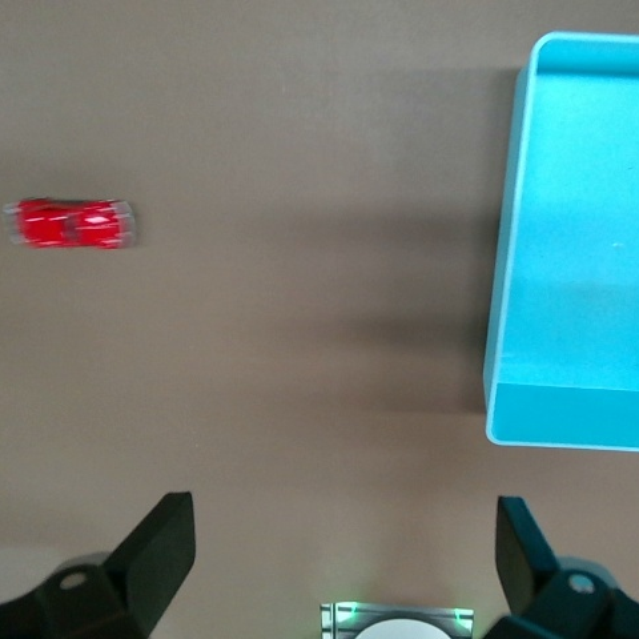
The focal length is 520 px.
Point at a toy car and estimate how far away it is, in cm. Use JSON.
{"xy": [41, 222], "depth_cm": 47.9}
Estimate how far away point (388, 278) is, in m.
0.506
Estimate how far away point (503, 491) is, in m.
0.583
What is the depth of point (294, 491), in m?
0.598
